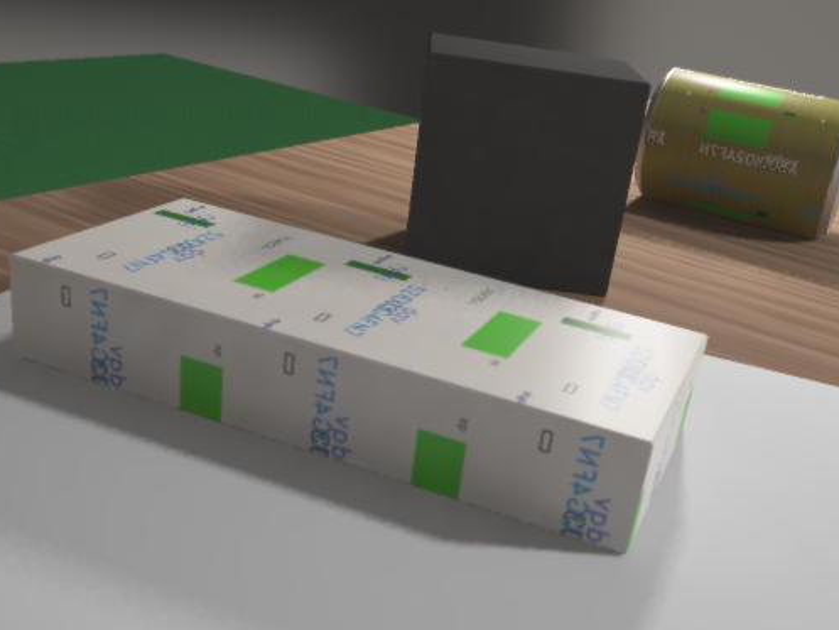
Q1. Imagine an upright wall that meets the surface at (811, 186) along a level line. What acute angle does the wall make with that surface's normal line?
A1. ~84 degrees

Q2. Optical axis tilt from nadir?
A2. ~69 degrees

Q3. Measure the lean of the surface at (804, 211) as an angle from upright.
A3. ~30 degrees

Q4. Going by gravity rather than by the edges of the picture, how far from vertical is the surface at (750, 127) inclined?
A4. ~31 degrees

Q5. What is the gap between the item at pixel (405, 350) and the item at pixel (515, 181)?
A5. ~0.072 m

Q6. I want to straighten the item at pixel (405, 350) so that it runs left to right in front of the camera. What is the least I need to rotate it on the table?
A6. ~23 degrees

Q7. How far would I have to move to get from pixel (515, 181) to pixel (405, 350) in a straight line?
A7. ~0.163 m

